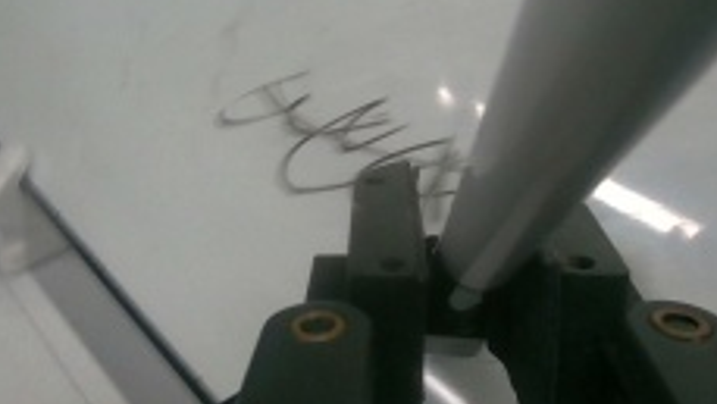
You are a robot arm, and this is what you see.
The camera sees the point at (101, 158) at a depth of 17.5 centimetres.
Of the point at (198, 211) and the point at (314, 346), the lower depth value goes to the point at (314, 346).
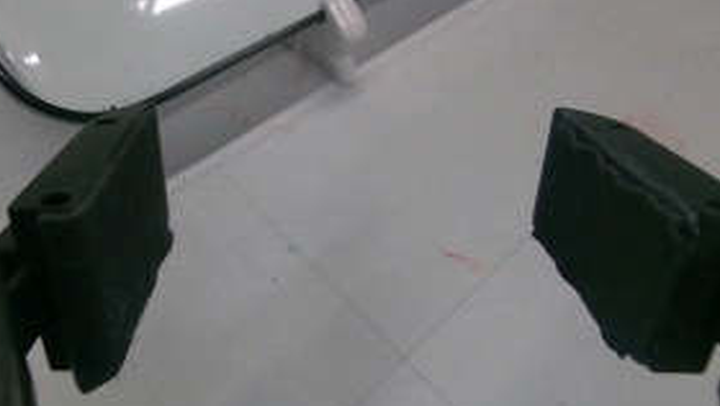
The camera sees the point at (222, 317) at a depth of 16.7 centimetres.
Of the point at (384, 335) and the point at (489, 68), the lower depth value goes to the point at (384, 335).
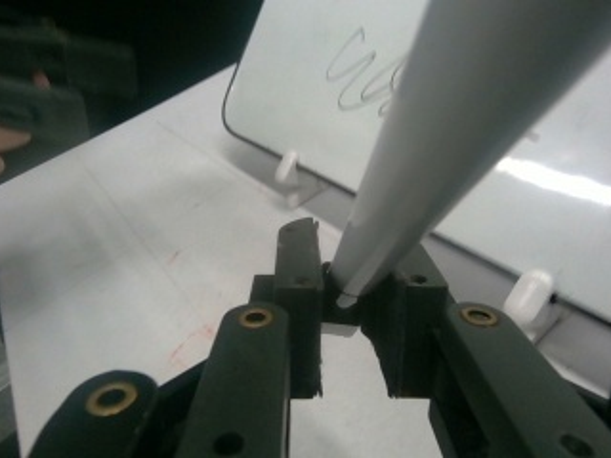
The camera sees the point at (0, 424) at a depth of 118.5 centimetres.
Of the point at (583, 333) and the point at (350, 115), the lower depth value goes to the point at (583, 333).
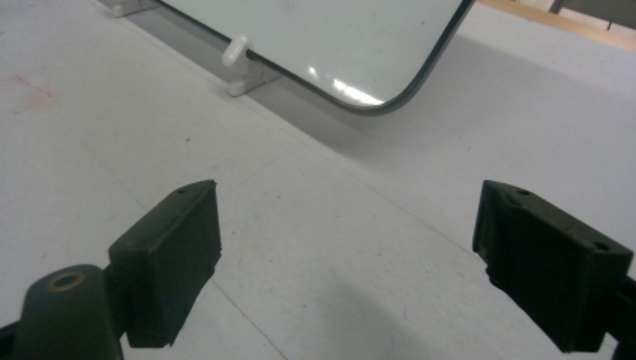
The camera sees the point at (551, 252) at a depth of 7.0 centimetres.
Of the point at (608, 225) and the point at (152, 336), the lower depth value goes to the point at (152, 336).
